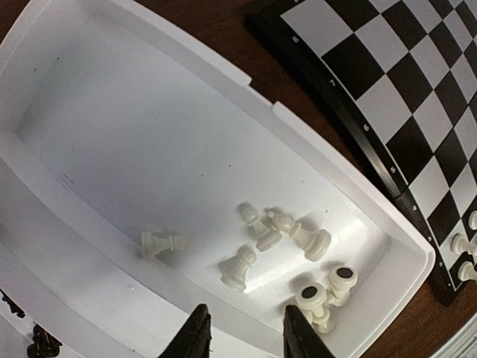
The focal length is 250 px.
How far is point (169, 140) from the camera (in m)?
0.132
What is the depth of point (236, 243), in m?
0.142
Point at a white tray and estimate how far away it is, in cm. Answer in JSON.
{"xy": [135, 132], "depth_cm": 12.9}
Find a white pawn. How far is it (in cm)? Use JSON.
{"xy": [234, 279], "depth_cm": 13.2}
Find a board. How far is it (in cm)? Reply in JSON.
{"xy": [388, 66], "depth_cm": 12.7}
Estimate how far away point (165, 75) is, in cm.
12.7
